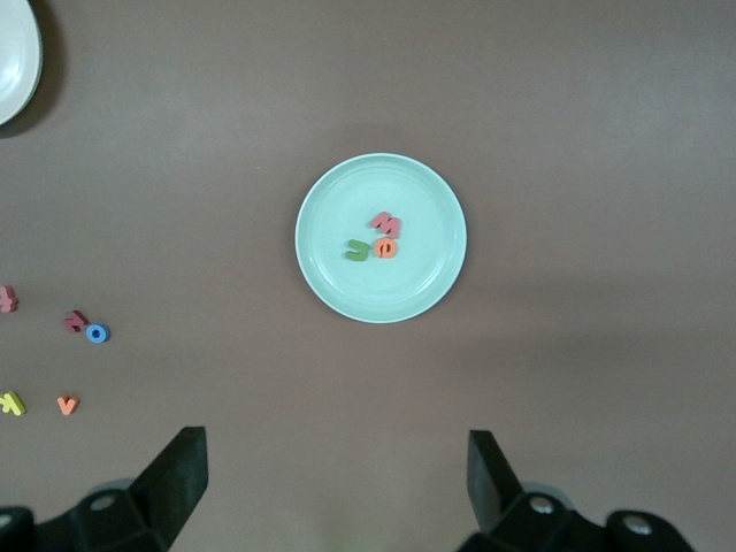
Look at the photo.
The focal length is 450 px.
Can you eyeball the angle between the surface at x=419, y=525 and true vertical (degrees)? 90 deg
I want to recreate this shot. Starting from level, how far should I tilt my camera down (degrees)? 78 deg
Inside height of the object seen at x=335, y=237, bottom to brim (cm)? 1.8 cm
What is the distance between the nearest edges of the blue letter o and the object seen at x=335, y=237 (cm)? 26.8 cm
